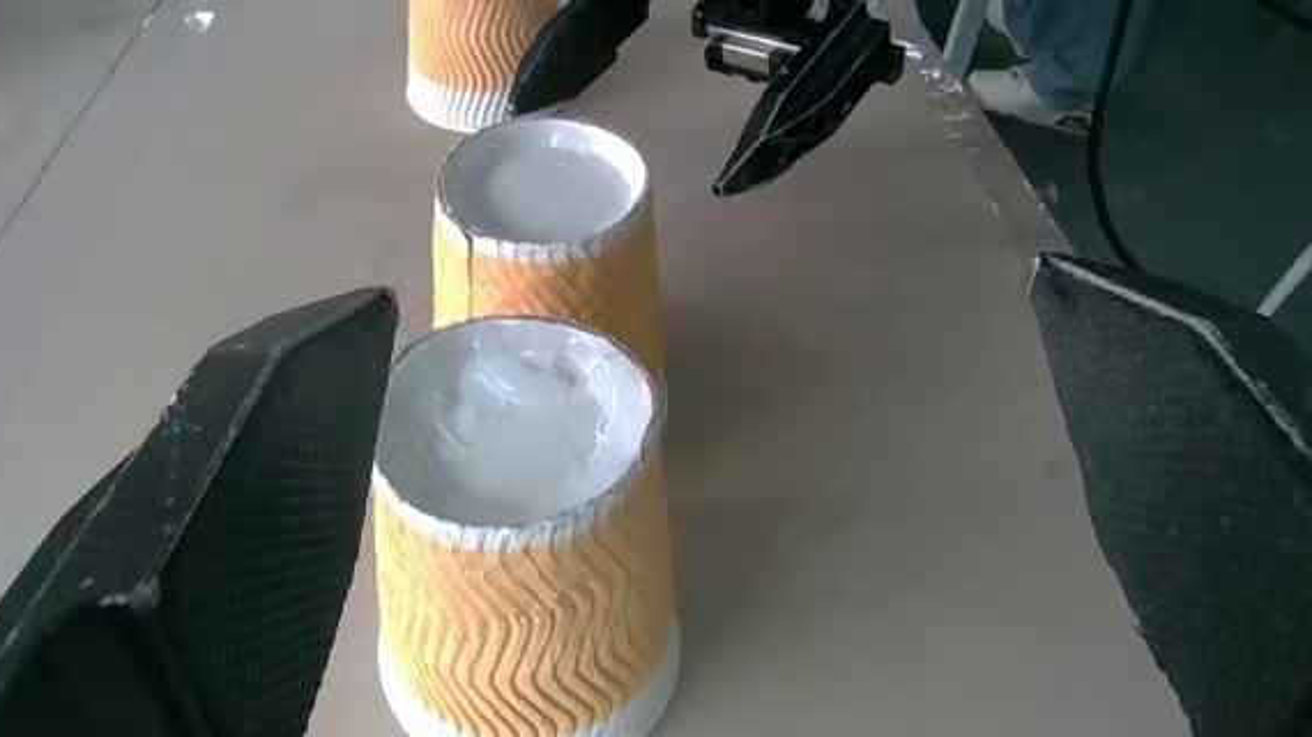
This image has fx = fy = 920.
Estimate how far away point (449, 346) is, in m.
0.176
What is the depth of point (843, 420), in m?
0.268
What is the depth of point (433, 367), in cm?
17.3
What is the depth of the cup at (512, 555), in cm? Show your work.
Real size ~ 5.7 cm
Opposite edges: (377, 562), (669, 547)
Size in the image = sqrt((669 - 377)**2 + (562 - 547)**2) = 292 px
Distance from the camera = focal length * real size / size in the image = 920 * 5.7 / 292 = 18.0 cm
